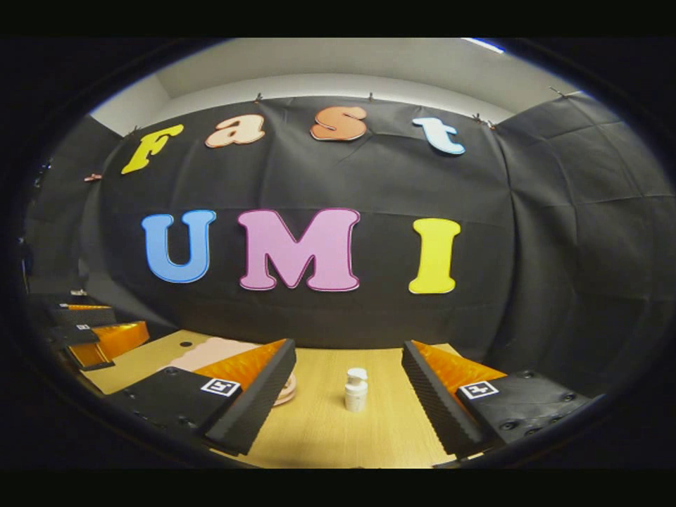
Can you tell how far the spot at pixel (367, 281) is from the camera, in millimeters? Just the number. 611
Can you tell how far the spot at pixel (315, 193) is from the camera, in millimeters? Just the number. 587
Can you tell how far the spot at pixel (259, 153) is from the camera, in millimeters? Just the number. 581
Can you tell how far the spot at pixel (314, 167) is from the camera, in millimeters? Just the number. 586
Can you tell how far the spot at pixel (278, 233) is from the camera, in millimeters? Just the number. 588
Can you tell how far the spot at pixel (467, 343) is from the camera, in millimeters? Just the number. 649
